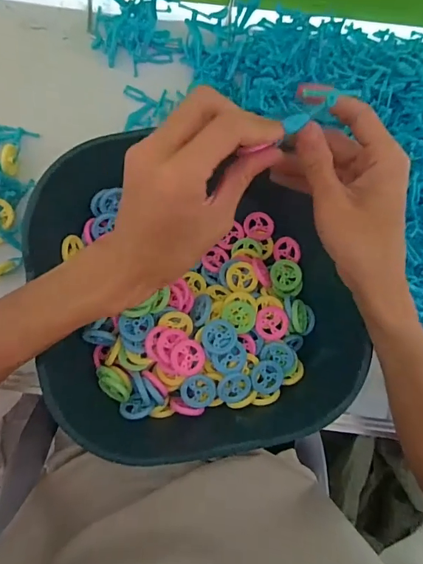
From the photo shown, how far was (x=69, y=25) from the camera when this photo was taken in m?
0.41

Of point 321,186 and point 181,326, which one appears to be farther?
point 181,326

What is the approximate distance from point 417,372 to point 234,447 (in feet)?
0.47

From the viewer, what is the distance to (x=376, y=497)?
2.337ft

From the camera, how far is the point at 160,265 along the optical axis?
0.23m

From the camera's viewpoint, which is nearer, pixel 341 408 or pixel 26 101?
pixel 341 408

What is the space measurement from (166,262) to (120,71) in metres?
0.28

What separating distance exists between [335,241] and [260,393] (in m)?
0.16

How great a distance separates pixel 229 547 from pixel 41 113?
467mm

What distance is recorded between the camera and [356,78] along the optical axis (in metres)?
0.39

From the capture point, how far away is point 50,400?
28.9 cm

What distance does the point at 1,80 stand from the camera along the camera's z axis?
16.07 inches

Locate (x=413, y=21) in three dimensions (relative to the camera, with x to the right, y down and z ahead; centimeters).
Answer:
(25.0, -32.2, 49.8)

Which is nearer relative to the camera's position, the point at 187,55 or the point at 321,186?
the point at 321,186

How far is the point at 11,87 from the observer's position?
0.41 meters

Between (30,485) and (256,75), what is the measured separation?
0.52m

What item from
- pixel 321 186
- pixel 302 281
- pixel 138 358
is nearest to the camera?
pixel 321 186

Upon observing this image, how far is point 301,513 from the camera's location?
375 millimetres

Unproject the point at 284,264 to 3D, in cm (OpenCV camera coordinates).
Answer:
(6.9, -1.7, 38.0)

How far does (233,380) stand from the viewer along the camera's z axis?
0.34 meters

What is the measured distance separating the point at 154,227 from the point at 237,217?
194 millimetres

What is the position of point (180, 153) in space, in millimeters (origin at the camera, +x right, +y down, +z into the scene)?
(-16, -65, 205)

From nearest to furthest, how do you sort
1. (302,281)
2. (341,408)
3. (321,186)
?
(321,186) < (341,408) < (302,281)
